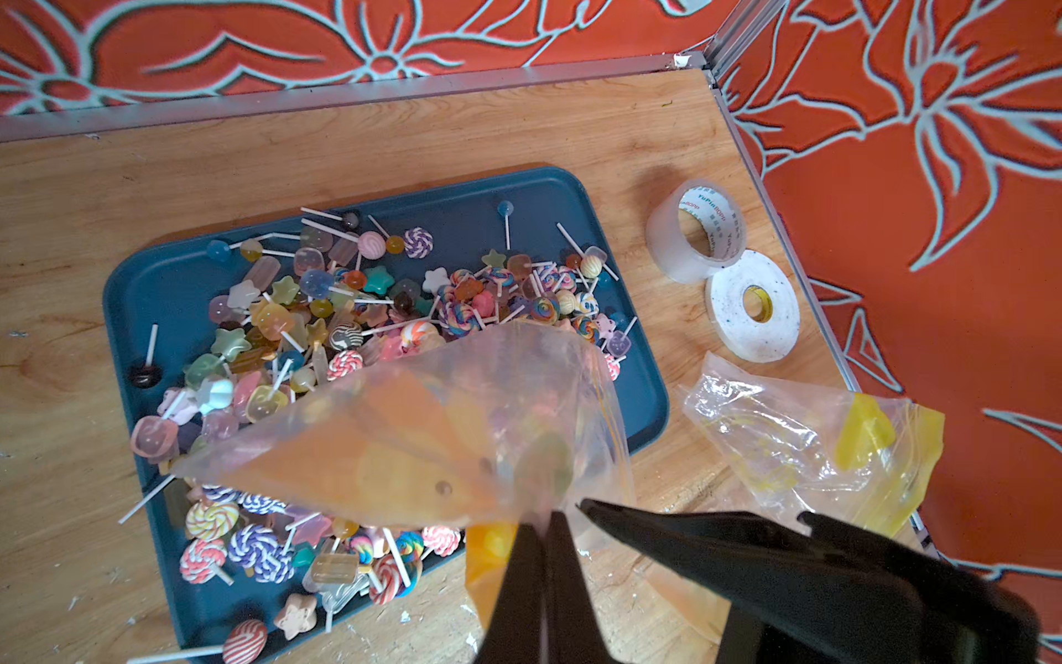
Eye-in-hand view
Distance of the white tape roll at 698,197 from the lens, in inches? 15.8in
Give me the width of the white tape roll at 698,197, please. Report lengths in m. 0.103m
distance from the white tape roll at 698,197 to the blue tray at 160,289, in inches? 18.8in
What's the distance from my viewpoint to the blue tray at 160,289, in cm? 26.8cm
